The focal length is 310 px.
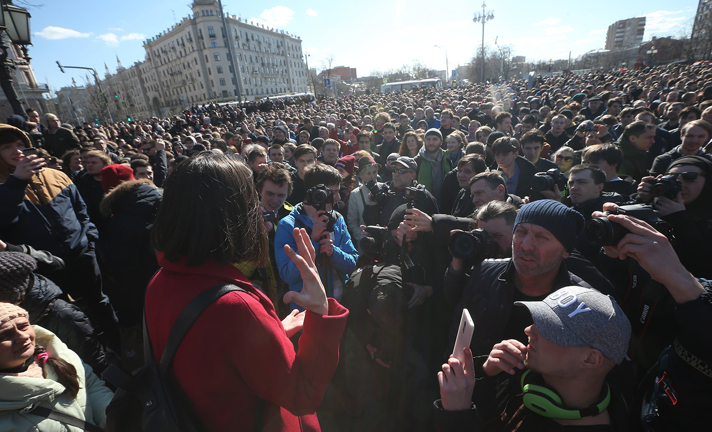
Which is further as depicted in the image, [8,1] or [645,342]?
[8,1]

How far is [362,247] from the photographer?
2.42 m

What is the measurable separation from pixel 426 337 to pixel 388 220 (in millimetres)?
1243

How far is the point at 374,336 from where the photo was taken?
2.50 m

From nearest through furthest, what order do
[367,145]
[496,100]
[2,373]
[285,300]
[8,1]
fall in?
[285,300] < [2,373] < [8,1] < [367,145] < [496,100]

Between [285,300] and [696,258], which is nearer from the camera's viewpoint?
[285,300]

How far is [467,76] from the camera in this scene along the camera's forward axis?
78.2 metres

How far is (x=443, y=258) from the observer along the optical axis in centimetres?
271

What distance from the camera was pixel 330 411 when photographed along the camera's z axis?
112 inches

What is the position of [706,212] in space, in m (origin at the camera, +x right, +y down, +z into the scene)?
(2.87, -0.03, 2.57)

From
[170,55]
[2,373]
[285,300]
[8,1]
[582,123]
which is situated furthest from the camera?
[170,55]

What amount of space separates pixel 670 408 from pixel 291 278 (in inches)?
91.2

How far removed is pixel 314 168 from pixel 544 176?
243 cm

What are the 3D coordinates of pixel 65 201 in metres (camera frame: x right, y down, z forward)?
(-3.05, -0.15, 3.30)

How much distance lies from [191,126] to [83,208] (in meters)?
16.2

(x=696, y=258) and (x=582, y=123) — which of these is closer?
(x=696, y=258)

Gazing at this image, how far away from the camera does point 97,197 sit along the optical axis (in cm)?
438

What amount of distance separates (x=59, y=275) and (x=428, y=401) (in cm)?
391

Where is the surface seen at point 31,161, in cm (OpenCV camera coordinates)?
(-286, -48, 277)

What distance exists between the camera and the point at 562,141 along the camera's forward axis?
692cm

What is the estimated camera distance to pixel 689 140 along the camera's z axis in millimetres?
3900

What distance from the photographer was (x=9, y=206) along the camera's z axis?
9.02 feet

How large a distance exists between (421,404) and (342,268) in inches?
54.9
